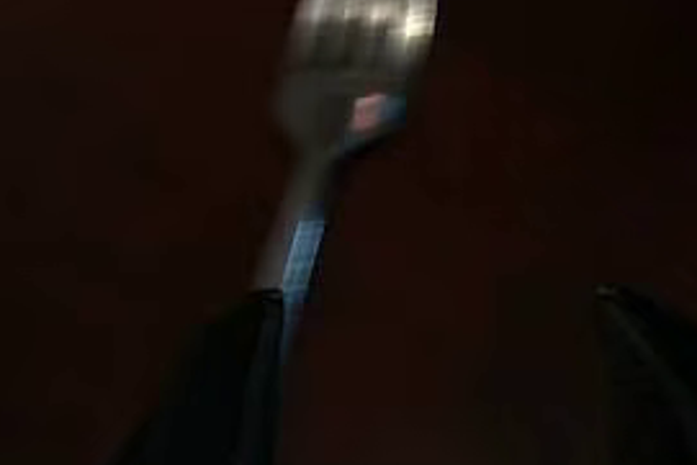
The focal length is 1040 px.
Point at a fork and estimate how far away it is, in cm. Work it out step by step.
Position in the image: (361, 32)
Endpoints: (280, 89), (397, 126)
Apparent span = √((397 − 280)² + (126 − 89)²) = 123 px
Actual span ≈ 1.9 cm
Depth = focal length × actual span / apparent span = 1040 × 1.9 / 123 = 16.1 cm
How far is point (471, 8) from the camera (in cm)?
18.5
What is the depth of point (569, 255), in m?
0.15
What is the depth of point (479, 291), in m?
0.15
